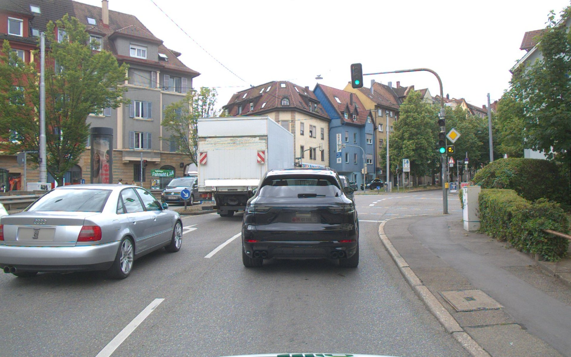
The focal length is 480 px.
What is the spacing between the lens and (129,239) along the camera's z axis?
24.4 ft

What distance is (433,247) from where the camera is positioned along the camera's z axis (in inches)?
373

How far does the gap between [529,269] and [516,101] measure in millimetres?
10428

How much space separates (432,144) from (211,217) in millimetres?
49209

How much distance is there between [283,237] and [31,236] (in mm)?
3479

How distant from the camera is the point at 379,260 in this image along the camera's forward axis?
8.73m

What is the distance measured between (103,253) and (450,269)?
5.11 meters

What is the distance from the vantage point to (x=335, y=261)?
7438 millimetres

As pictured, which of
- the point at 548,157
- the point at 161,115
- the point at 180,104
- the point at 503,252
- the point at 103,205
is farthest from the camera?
the point at 161,115

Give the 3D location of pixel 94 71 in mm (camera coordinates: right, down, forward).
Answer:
(-11426, -5759, 27973)

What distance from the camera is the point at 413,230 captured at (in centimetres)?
1274

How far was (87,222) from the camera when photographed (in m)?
6.44

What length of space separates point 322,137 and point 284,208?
69234 millimetres

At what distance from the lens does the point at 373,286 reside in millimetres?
7017

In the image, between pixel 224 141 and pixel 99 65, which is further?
pixel 99 65

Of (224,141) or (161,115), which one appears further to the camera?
(161,115)

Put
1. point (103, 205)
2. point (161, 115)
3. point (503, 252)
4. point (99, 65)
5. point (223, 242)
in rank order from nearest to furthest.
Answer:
point (103, 205)
point (503, 252)
point (223, 242)
point (99, 65)
point (161, 115)

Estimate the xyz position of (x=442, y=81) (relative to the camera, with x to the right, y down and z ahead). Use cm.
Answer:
(598, -351, 1888)

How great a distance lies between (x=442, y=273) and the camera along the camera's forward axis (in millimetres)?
7213

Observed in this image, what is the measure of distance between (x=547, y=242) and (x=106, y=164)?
29976mm

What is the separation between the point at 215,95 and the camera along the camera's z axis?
49.9 m

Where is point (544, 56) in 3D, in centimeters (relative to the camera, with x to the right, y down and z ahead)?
(806, -360, 1520)

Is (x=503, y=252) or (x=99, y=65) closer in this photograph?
(x=503, y=252)
